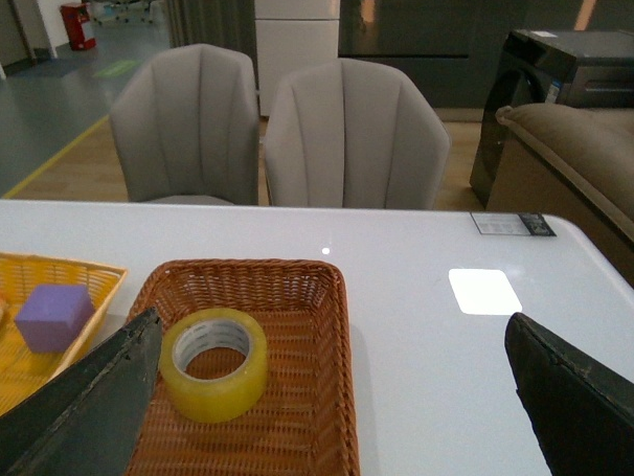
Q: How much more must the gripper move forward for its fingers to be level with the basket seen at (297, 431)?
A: About 0.19 m
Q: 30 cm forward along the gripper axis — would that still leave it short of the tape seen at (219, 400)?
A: No
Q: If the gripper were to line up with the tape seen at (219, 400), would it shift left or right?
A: Left
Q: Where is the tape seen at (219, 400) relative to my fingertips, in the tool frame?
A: 0.09 m to the left, 0.28 m down, 0.19 m forward
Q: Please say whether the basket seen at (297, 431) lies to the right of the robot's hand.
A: No
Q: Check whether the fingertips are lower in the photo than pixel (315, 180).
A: Yes
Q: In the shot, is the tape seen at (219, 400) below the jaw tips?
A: Yes
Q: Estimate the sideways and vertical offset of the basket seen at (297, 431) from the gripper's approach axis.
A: 0.01 m to the left, 0.32 m down
